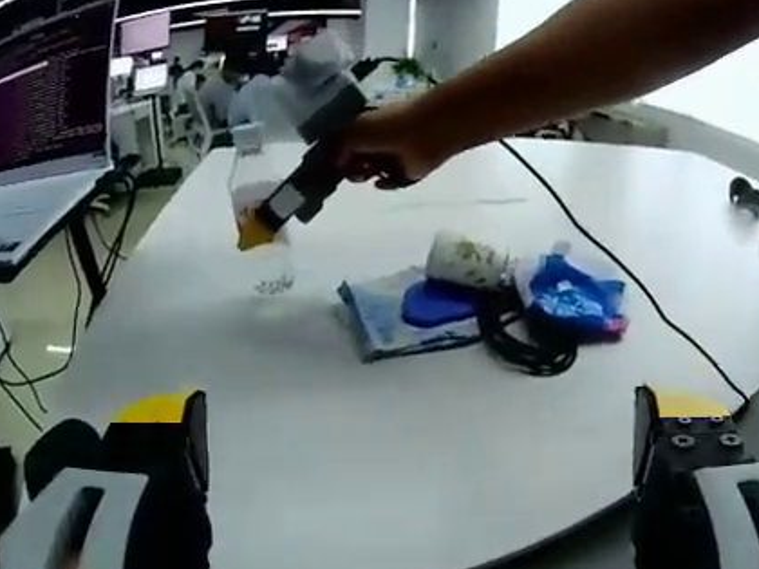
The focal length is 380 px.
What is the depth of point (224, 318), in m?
0.382
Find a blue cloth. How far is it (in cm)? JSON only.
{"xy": [373, 302], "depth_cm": 40.8}
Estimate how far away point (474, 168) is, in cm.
94.4
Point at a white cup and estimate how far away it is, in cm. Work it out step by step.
Pixel: (461, 261)
Endpoints: (428, 253), (508, 268)
Span in pixels = √((508 − 428)² + (268 − 253)²) = 81 px
Real span ≈ 9.1 cm
Depth = focal length × real span / span in pixels = 380 × 9.1 / 81 = 42.7 cm
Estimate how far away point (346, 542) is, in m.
0.183
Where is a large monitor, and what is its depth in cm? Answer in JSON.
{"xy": [143, 35], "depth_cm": 241.8}
